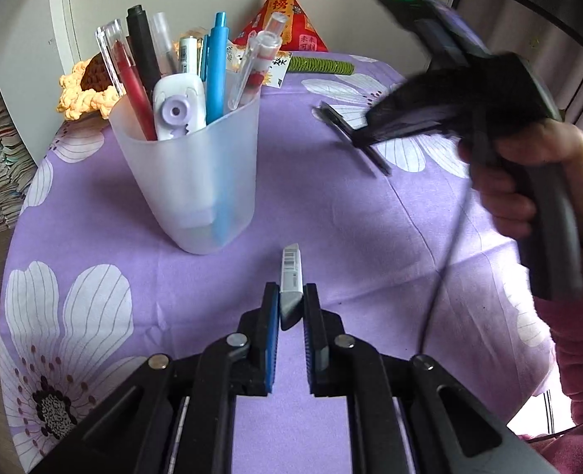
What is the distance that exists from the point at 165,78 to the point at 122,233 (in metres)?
0.120

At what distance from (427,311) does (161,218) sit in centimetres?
18.4

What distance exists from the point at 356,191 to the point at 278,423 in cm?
18.0

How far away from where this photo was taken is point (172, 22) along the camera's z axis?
378mm

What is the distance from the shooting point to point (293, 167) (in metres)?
0.212

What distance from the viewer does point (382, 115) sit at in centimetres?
12.4

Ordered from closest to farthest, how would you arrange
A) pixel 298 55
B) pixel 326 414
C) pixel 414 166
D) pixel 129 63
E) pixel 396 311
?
pixel 129 63
pixel 326 414
pixel 396 311
pixel 414 166
pixel 298 55

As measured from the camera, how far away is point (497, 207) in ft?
0.359

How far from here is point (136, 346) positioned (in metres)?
0.123

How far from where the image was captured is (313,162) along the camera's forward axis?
0.219 m

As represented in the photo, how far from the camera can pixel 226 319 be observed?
141 mm

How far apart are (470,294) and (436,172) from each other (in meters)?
0.139

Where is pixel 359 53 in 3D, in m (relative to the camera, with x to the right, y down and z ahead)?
(0.197, -0.533, 0.583)

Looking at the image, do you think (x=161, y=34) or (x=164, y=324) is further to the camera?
(x=164, y=324)

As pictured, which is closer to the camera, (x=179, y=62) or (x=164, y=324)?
(x=179, y=62)

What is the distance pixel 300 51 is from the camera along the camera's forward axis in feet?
1.222

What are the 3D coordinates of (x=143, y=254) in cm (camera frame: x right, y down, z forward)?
(-10.1, 1.3, 15.4)

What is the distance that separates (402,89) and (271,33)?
0.237 feet

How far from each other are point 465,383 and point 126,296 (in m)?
0.239

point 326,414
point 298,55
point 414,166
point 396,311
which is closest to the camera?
point 326,414

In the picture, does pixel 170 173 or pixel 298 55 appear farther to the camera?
pixel 298 55

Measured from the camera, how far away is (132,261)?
150mm

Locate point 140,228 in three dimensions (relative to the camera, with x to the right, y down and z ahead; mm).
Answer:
(-110, -5, 164)
